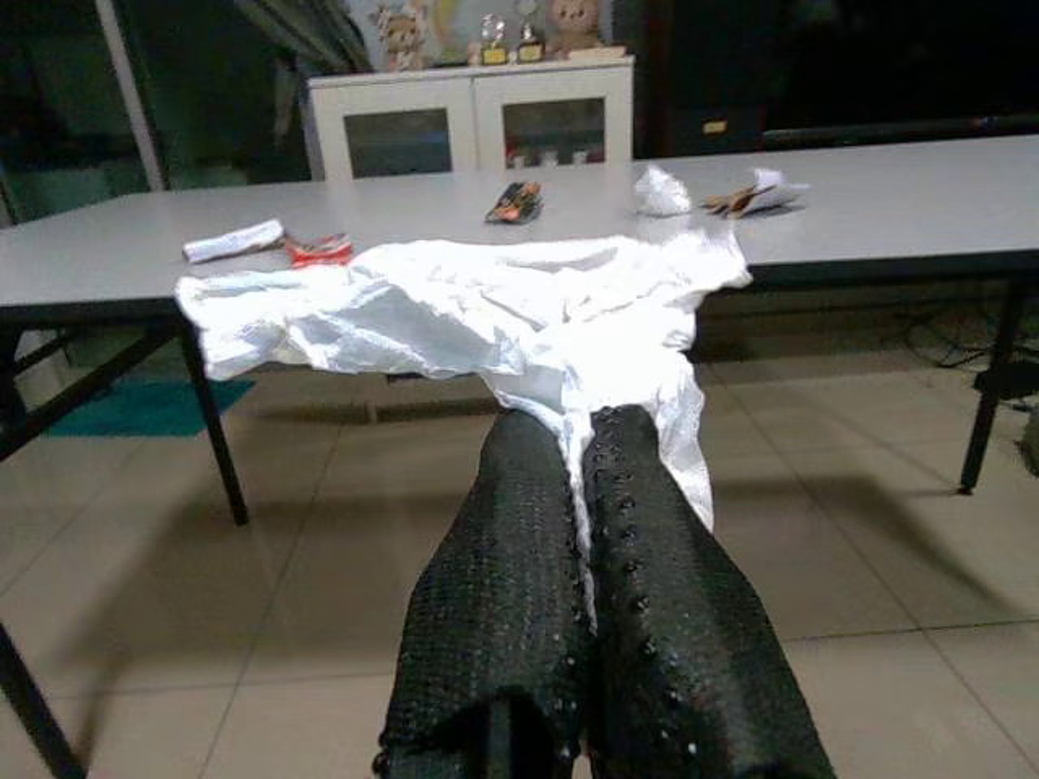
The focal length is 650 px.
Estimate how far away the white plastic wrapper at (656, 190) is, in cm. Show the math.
Real size ≈ 6.0 cm
Endpoints: (635, 190), (687, 190)
Size in the image = 687 - 635 = 52 px
Distance = focal length · real size / size in the image = 650 · 6.0 / 52 = 75.0 cm
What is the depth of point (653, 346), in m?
0.113
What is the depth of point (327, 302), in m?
0.113
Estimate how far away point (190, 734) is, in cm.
93.1
